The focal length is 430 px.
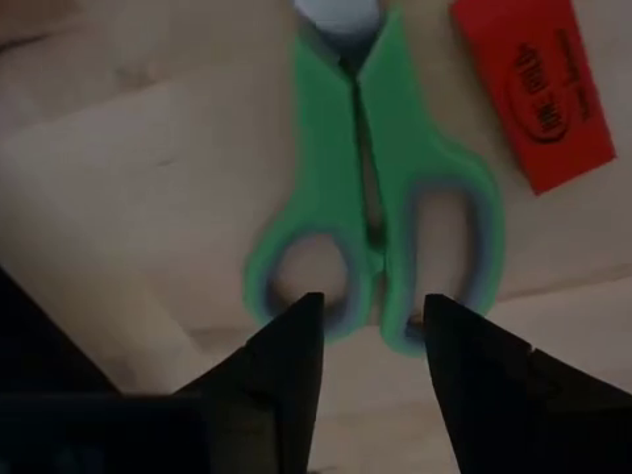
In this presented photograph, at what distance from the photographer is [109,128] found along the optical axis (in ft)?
0.369

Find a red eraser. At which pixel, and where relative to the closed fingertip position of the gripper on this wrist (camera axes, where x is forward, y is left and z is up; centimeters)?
(535,86), offset (-1.3, -3.5, 5.5)

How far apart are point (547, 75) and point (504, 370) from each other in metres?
0.070

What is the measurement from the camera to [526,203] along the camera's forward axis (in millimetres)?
119

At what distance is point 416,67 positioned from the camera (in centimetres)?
9.8

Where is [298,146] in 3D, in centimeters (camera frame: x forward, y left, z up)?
(11.2, 0.5, 2.4)

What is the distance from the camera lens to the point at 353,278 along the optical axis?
0.134m

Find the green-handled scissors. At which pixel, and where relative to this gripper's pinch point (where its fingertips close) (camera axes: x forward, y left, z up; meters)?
[364,198], offset (0.010, 0.003, 0.031)

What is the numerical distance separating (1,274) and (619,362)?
0.731 feet

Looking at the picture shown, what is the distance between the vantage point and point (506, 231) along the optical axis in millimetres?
125

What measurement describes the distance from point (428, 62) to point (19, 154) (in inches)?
4.31

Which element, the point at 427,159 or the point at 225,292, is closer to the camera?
the point at 427,159

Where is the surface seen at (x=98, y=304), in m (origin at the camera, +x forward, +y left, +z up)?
(0.150, 0.075, -0.023)

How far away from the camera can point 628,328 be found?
14.6cm

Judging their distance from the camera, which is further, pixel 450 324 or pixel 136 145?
pixel 136 145

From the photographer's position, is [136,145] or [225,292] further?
[225,292]

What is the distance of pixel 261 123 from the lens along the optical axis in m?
0.110

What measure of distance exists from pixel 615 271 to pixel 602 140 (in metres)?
0.053

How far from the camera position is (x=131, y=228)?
0.428ft
